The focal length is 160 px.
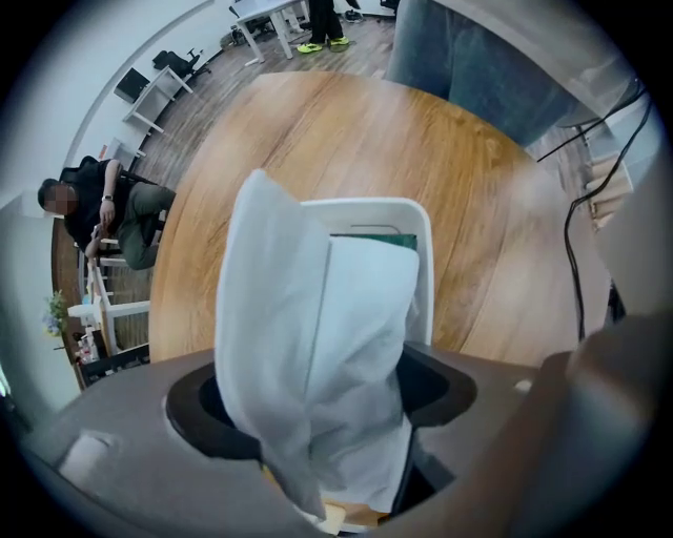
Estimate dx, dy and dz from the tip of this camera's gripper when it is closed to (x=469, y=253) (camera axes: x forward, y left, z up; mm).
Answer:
(30, -141, 68)

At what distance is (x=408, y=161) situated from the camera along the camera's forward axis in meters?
0.153

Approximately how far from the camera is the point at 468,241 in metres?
0.141

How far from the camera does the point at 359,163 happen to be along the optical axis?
16.0cm

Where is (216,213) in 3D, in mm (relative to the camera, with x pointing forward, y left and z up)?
(186, 158, 73)

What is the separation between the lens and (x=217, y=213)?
0.185 meters

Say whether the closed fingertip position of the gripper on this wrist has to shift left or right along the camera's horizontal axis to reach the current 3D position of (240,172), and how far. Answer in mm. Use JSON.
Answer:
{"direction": "left", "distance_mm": 132}

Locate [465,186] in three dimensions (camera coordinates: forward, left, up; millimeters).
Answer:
(142, -157, 94)

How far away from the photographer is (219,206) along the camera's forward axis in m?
0.185

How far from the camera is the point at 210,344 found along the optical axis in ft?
0.601

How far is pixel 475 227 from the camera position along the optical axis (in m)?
0.139

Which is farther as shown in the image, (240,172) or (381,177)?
(240,172)

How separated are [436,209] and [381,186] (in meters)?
0.065

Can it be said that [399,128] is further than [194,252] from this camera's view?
No

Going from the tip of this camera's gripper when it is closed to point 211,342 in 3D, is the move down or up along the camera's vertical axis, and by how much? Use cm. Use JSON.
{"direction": "down", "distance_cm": 5.4}

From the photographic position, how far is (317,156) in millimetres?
168

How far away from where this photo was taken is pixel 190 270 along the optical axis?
0.626ft

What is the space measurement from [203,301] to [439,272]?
29.5cm

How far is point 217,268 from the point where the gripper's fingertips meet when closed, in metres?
0.180

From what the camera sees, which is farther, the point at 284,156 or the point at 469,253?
the point at 284,156

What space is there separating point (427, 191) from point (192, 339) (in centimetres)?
37.9

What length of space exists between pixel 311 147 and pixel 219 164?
0.489ft

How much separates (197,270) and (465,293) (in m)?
0.339

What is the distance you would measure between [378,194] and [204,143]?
0.321m

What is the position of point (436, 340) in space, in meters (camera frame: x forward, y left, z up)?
(0.142, -0.112, -0.079)
